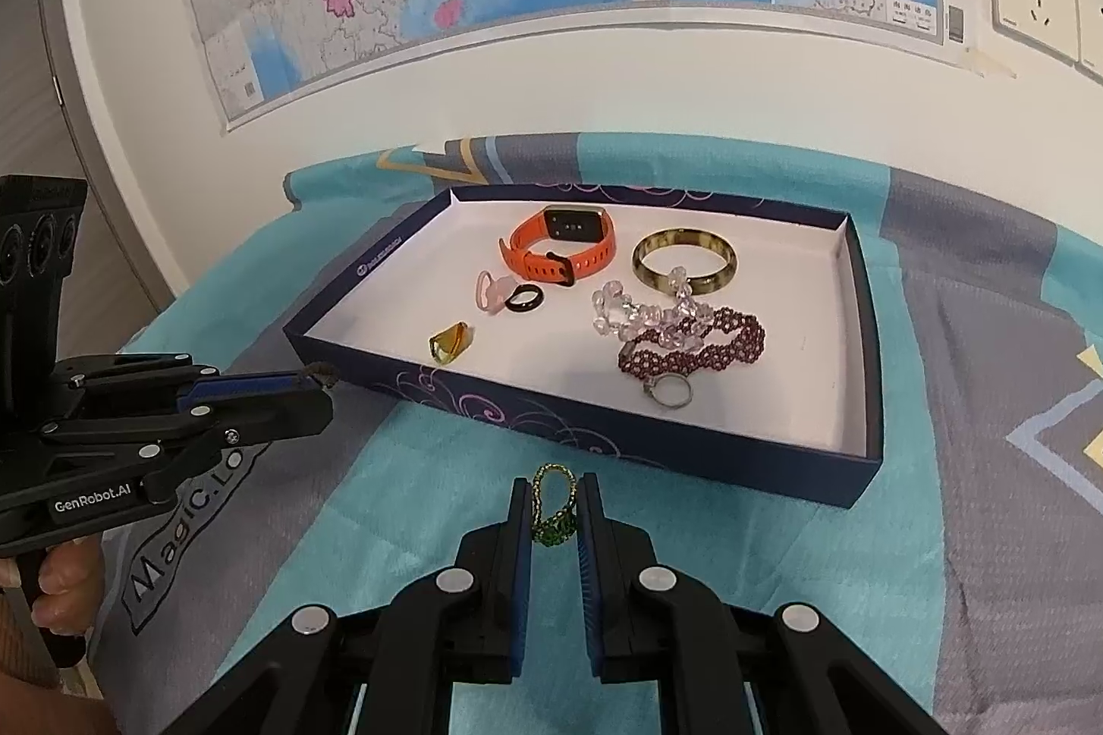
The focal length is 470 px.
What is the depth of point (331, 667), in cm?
6.1
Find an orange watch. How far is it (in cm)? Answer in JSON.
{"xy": [586, 224], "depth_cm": 28.9}
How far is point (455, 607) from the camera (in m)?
0.07
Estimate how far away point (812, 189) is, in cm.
28.8
